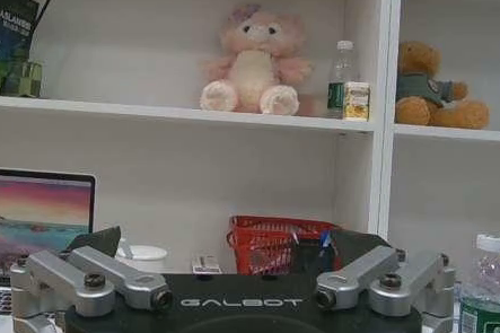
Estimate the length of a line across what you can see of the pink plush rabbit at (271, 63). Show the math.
Actual size ≈ 18.8 cm
Edge pixels: (227, 56), (311, 71)
Apparent size = sqrt((311 - 227)^2 + (71 - 56)^2) = 85 px
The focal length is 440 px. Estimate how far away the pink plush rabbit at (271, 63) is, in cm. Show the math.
Distance from the camera = focal length * actual size / apparent size = 440 * 18.8 / 85 = 97.3 cm
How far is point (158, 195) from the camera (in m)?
1.084
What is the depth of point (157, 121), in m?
1.087
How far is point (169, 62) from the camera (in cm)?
109.3
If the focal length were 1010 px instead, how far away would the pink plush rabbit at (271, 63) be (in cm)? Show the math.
Distance from the camera = focal length * actual size / apparent size = 1010 * 18.8 / 85 = 223.4 cm
